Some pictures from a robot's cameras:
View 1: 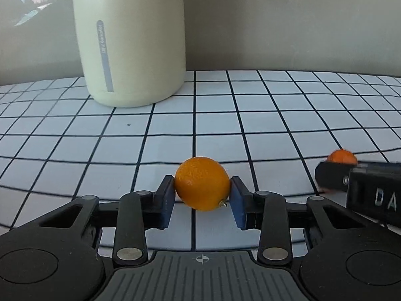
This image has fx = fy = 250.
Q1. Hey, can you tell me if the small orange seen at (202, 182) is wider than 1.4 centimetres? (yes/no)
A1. yes

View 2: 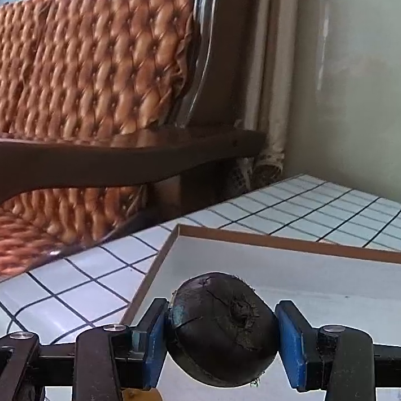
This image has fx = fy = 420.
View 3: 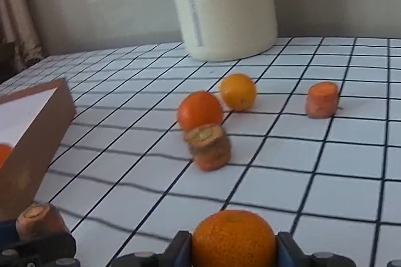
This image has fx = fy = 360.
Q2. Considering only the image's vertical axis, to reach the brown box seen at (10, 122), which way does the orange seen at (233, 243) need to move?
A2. up

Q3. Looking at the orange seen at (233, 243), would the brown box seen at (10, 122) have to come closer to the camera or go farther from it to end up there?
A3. closer

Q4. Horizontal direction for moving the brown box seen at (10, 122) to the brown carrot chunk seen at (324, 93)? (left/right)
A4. right

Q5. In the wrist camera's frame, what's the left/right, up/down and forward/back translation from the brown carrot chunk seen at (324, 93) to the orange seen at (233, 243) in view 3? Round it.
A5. left 7 centimetres, then down 8 centimetres, then back 16 centimetres

